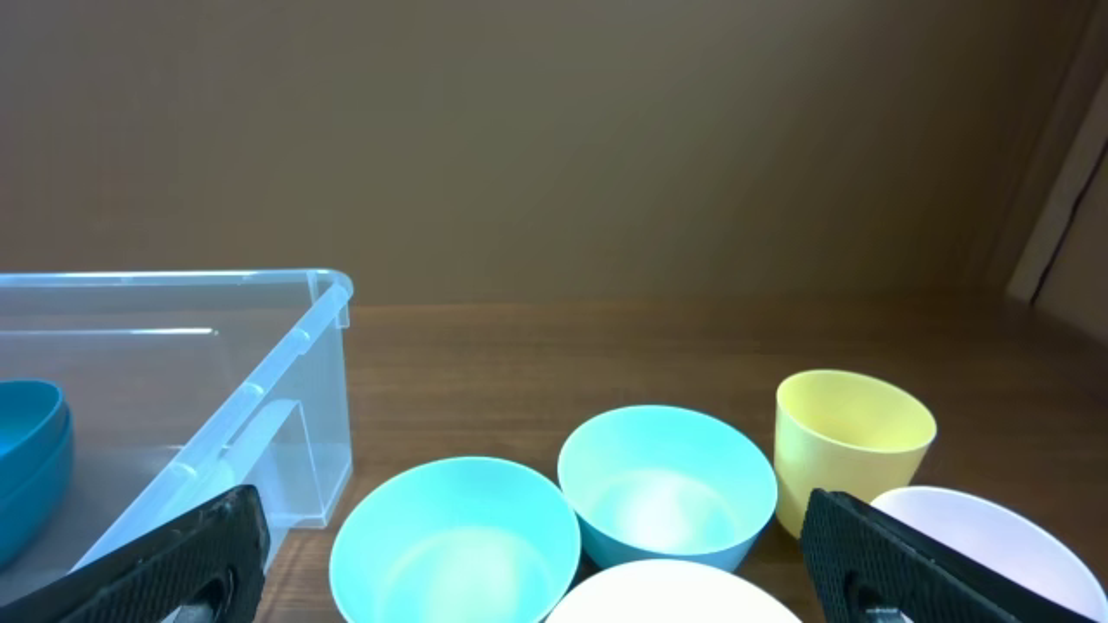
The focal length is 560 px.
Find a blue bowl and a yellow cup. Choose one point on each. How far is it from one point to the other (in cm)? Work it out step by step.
Blue bowl: pixel (456, 551), depth ≈ 31.7 cm
Yellow cup: pixel (856, 426), depth ≈ 33.8 cm
Gap across the image ≈ 24.7 cm
Depth gap = 33.8 − 31.7 = 2.1 cm
Straight-line distance = √(gap across the image² + depth gap²) = √(24.7² + 2.1²) = 24.8 cm
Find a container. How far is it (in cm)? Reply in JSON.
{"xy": [191, 357], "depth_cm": 35.7}
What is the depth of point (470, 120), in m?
0.555
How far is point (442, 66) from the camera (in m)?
0.532
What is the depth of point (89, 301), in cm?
34.1
